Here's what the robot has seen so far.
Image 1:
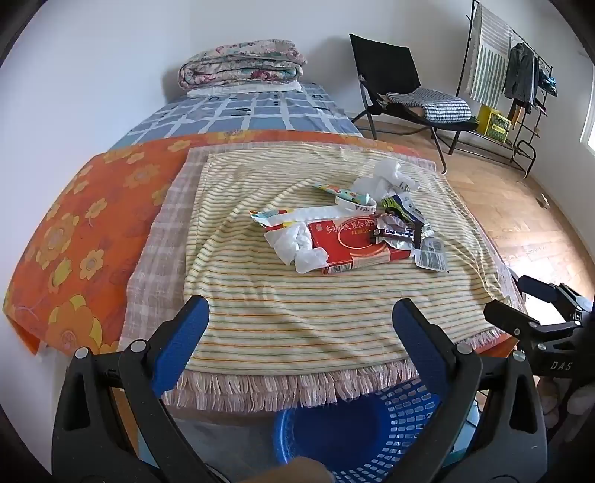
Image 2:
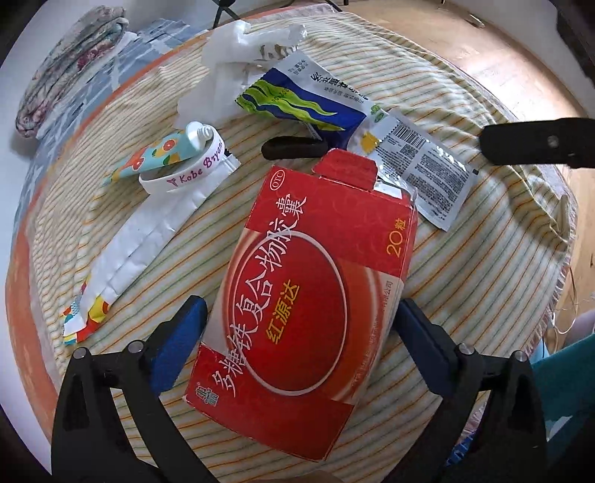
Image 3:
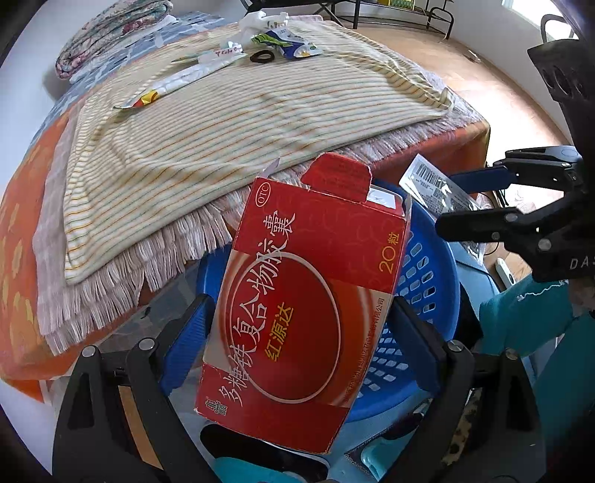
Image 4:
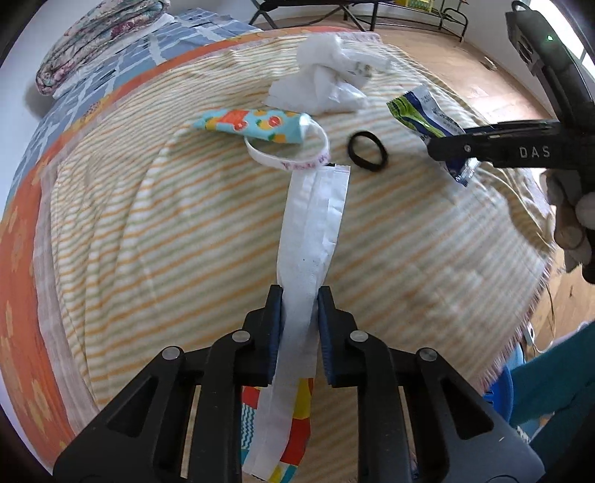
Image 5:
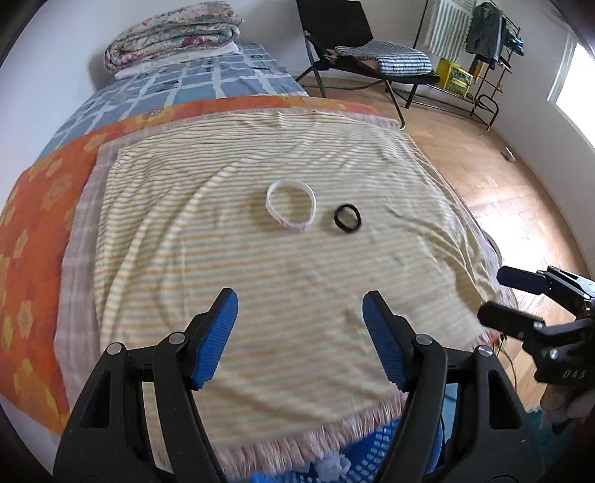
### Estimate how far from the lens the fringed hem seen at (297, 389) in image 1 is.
The distance between the camera and the fringed hem seen at (297, 389) in image 1 comes out to 192 millimeters.

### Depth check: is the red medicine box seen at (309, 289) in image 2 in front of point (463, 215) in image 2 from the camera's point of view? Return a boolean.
true

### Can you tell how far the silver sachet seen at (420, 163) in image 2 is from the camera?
The z-distance from the camera to the silver sachet seen at (420, 163) in image 2 is 127 millimeters.

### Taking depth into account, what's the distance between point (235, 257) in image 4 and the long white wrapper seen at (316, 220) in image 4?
Measured point to point, point (235, 257) in image 4 and the long white wrapper seen at (316, 220) in image 4 are 57 millimeters apart.

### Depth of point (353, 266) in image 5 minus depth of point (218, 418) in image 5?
Compared with point (218, 418) in image 5, point (353, 266) in image 5 is farther from the lens by 102 millimeters.

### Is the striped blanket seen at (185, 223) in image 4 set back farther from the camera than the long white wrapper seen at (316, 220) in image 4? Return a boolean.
true

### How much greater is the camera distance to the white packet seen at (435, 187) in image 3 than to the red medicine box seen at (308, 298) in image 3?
From the viewpoint, the white packet seen at (435, 187) in image 3 is farther than the red medicine box seen at (308, 298) in image 3 by approximately 39 millimeters.

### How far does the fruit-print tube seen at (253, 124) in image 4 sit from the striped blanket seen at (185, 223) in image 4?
The 3D distance between the striped blanket seen at (185, 223) in image 4 and the fruit-print tube seen at (253, 124) in image 4 comes to 89 millimeters.

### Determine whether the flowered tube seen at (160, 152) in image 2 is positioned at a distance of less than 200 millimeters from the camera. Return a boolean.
true

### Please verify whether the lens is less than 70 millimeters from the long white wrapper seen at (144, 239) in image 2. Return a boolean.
false

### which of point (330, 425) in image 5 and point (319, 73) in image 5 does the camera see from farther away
For point (330, 425) in image 5 versus point (319, 73) in image 5, the deeper object is point (319, 73) in image 5.

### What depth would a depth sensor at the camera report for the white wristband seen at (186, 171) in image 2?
The white wristband seen at (186, 171) in image 2 appears at a camera distance of 115 millimeters.

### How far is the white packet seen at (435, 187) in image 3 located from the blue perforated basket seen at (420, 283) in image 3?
The distance of the white packet seen at (435, 187) in image 3 from the blue perforated basket seen at (420, 283) in image 3 is about 145 millimeters.

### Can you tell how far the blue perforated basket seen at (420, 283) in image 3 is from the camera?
Measured from the camera, the blue perforated basket seen at (420, 283) in image 3 is 235 millimeters away.

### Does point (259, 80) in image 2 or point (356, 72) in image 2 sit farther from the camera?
Comparing point (259, 80) in image 2 with point (356, 72) in image 2, the object at greater depth is point (356, 72) in image 2.

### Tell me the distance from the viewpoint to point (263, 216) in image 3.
Measured from the camera, point (263, 216) in image 3 is 99 millimeters away.

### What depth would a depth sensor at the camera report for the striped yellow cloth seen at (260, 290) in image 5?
The camera sees the striped yellow cloth seen at (260, 290) in image 5 at a depth of 210 millimeters.

